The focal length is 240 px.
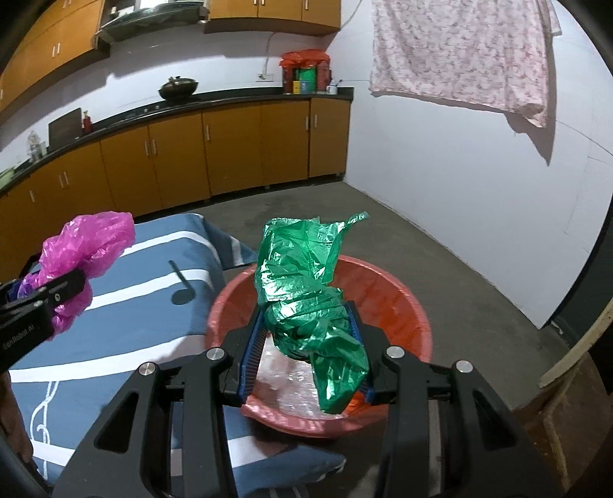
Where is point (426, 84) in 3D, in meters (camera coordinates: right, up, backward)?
(0.693, 0.949, -0.978)

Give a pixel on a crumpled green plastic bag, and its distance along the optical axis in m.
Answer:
(307, 291), 0.104 m

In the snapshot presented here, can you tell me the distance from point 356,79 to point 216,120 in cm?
111.3

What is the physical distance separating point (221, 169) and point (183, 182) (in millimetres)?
285

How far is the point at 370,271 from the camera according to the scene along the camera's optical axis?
0.359 m

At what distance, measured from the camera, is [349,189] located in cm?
193.2

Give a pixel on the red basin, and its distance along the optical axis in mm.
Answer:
[414, 307], 292 mm

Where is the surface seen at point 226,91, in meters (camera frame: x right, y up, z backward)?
(-0.689, 1.365, -1.622)

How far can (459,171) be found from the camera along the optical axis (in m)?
1.032

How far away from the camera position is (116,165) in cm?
112.3

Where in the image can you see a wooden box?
(567, 414)

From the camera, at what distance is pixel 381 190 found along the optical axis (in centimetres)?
167.2

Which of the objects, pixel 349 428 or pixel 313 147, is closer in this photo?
pixel 349 428

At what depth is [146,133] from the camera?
3.708 feet

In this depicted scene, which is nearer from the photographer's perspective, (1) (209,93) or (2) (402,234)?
(2) (402,234)

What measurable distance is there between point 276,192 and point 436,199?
1.191m

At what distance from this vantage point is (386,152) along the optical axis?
149.6 cm

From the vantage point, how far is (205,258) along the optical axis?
15.18 inches

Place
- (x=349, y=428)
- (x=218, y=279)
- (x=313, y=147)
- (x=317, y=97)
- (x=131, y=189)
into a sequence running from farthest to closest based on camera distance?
(x=313, y=147), (x=317, y=97), (x=131, y=189), (x=218, y=279), (x=349, y=428)

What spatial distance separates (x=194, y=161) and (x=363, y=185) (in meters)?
1.309
